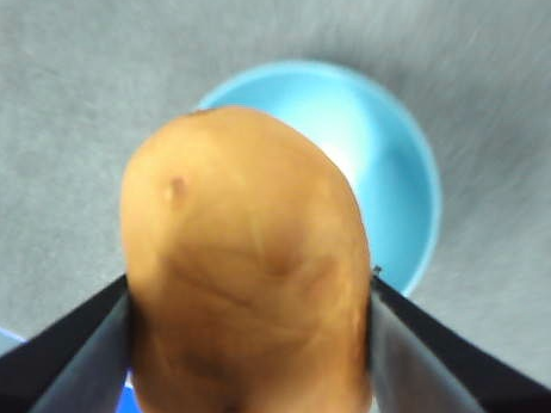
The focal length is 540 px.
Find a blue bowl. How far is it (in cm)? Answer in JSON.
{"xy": [389, 167], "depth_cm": 24.9}
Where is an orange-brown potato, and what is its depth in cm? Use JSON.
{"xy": [247, 282], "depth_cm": 9.9}
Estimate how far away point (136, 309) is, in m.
0.11
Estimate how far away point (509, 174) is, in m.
0.26
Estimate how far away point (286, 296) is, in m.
0.10
